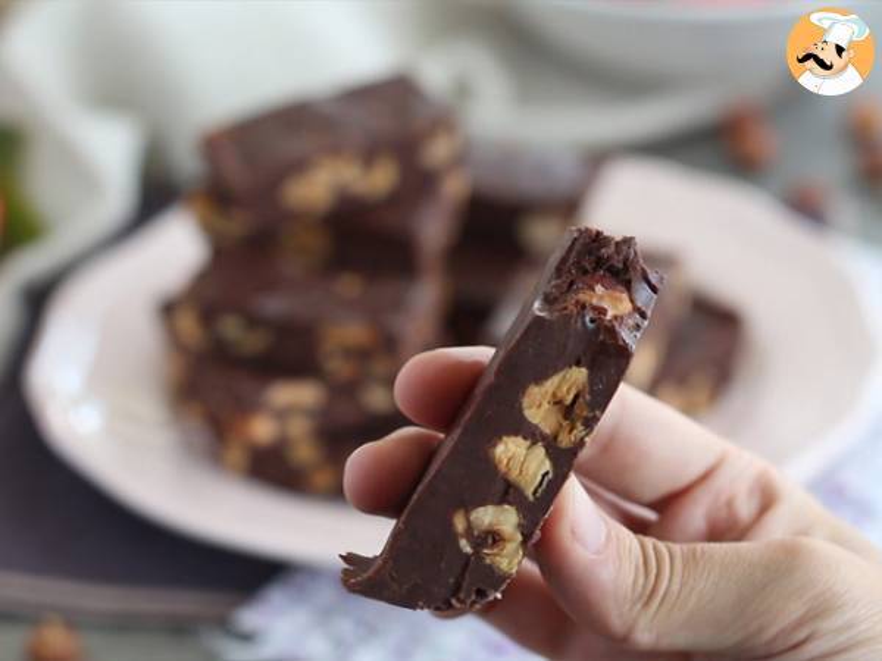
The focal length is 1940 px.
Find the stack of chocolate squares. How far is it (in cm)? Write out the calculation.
Location: (318, 278)
Edge pixels: (250, 475), (385, 81)
Size in the image = √((385 − 250)² + (475 − 81)²) = 416 px
Actual size ≈ 10.4 cm
Distance = focal length × actual size ÷ size in the image = 1940 × 10.4 ÷ 416 = 48.5 cm
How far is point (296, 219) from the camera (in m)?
0.493
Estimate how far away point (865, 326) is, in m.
0.507
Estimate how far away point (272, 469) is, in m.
0.475
